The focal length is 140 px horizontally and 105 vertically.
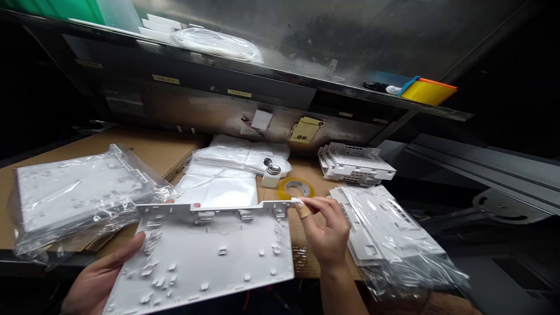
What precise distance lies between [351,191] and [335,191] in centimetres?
4.8

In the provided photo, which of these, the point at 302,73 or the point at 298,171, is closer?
the point at 302,73

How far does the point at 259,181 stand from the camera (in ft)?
1.547

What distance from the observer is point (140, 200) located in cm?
28.1

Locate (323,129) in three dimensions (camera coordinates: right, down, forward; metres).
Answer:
(0.184, -0.157, 0.556)

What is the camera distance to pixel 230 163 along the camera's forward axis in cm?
46.4

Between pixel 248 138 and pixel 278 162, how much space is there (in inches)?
8.37

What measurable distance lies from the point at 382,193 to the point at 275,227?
405 millimetres

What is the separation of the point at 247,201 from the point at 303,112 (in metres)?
0.441

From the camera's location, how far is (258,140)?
2.086ft

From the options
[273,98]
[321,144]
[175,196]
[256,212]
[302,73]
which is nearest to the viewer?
[256,212]

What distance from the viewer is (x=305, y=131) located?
1.842 feet

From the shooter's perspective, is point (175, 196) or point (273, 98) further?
point (273, 98)

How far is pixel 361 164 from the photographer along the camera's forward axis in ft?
1.666

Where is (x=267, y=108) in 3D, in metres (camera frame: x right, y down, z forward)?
(-0.040, -0.242, 0.501)

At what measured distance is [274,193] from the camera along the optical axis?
450 mm

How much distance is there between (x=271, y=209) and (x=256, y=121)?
1.322 feet

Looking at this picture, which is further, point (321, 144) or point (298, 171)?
point (321, 144)

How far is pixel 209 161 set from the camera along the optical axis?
45.4 cm

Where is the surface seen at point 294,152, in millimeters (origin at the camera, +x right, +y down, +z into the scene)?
(78, -36, 647)

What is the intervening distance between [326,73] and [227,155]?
1.477ft

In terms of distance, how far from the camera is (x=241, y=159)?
470 millimetres

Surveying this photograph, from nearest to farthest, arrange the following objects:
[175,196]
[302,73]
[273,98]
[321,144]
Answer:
[175,196]
[302,73]
[273,98]
[321,144]
